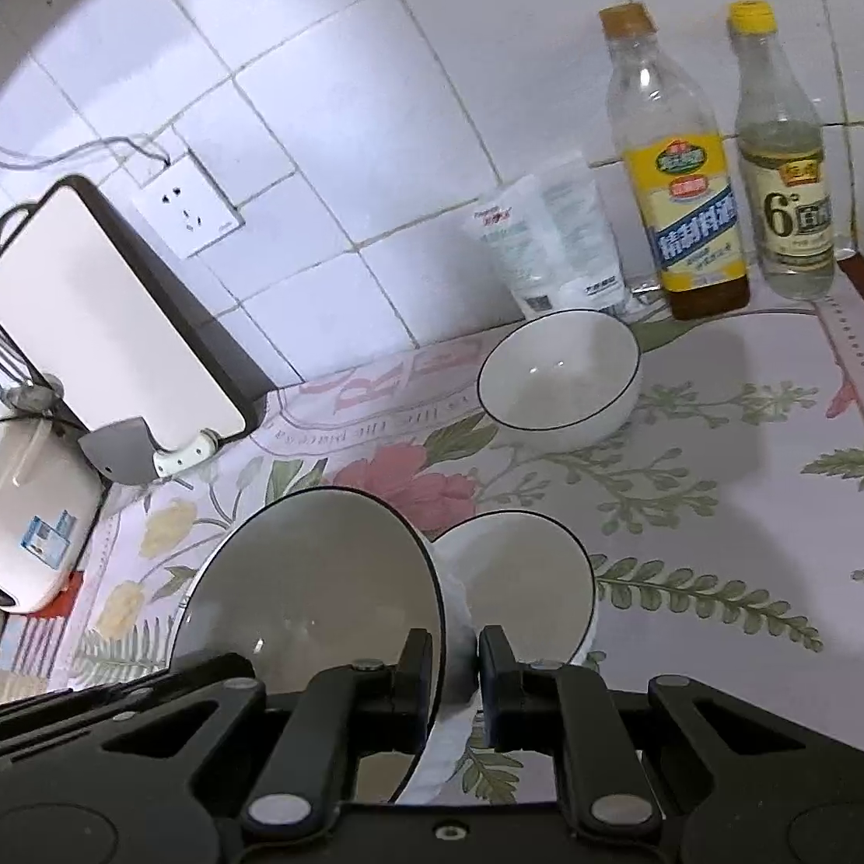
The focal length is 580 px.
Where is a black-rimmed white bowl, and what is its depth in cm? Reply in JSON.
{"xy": [563, 379], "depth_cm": 43.2}
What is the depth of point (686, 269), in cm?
40.3
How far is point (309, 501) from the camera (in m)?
0.179
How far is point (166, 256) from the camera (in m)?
0.509
